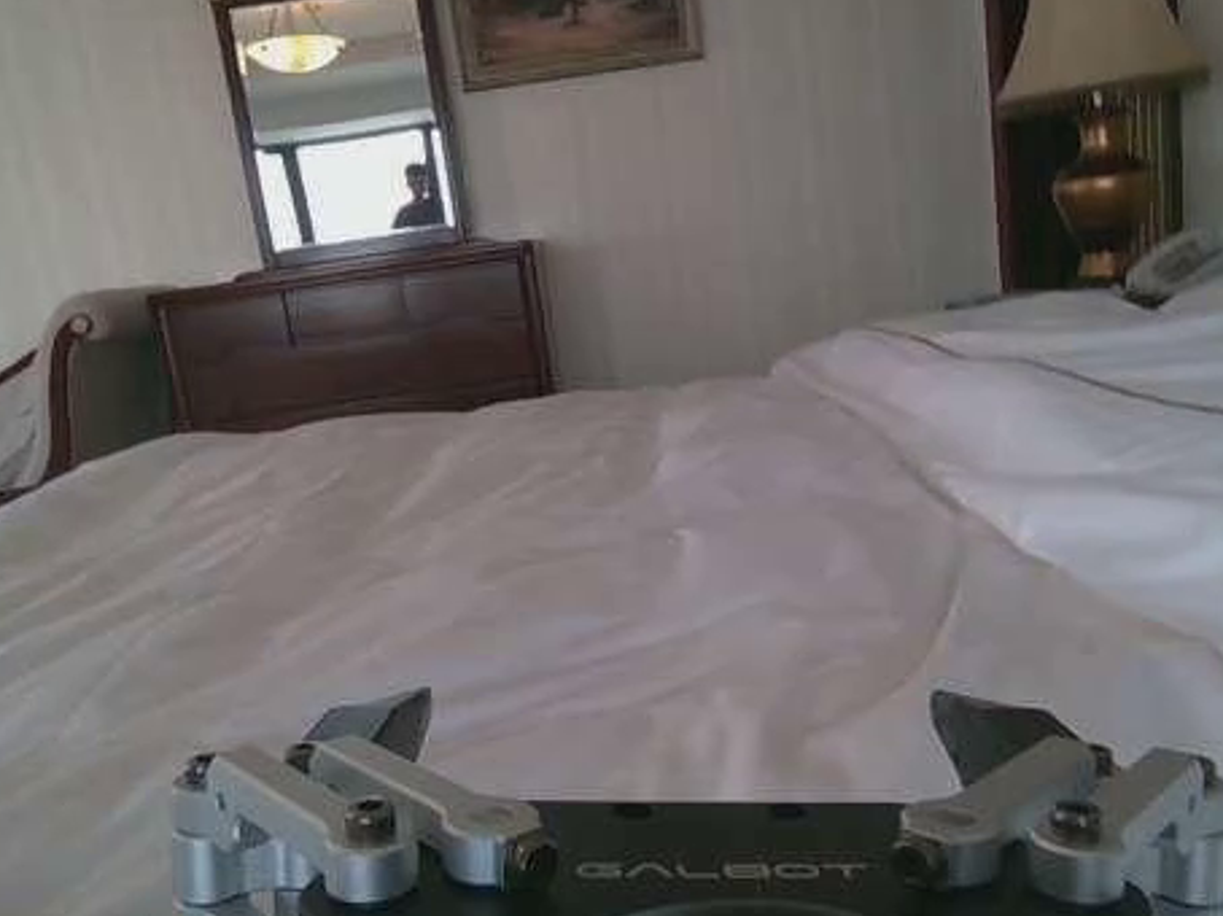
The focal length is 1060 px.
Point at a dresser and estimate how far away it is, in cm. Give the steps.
Position in the image: (435, 327)
Edges: (168, 367), (541, 314)
Size in pixels = sqrt((541 - 168)^2 + (367 - 314)^2) = 377 px
True size ≈ 113.8 cm
Depth = focal length * true size / size in pixels = 1060 * 113.8 / 377 = 320.0 cm
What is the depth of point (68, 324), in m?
2.872
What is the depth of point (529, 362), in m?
3.195
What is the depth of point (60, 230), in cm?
353.1
